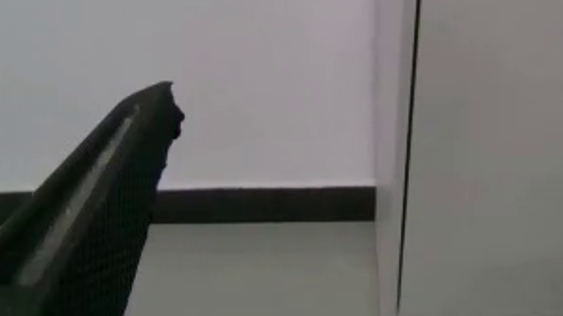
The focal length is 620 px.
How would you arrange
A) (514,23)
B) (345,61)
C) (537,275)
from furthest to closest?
(345,61) → (537,275) → (514,23)

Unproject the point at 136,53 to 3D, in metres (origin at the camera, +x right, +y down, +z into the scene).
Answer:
(-0.156, -0.115, 0.688)

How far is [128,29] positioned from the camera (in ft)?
2.197

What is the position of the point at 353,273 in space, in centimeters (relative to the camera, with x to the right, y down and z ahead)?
(9.1, 14.5, 77.9)

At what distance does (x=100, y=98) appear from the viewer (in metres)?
0.729

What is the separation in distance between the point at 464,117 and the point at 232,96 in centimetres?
35.2

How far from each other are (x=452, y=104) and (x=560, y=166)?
111 millimetres

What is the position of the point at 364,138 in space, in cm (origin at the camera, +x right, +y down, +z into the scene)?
(10.2, -2.5, 74.6)

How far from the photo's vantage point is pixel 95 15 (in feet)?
2.173

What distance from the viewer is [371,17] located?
2.082 feet

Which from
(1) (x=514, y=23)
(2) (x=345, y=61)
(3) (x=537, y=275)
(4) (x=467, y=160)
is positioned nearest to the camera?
(1) (x=514, y=23)

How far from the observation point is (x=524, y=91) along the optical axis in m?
0.402

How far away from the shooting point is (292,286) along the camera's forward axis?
0.774m

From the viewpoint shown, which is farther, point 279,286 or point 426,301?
point 279,286

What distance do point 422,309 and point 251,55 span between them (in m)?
0.322

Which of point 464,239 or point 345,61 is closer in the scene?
point 464,239

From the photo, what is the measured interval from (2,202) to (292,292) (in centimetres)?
38.9

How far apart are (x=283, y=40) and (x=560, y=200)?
0.334 m

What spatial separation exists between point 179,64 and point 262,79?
9.2 centimetres

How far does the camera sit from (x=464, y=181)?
46.3cm

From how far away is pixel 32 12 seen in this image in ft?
2.180

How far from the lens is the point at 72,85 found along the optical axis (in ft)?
2.368
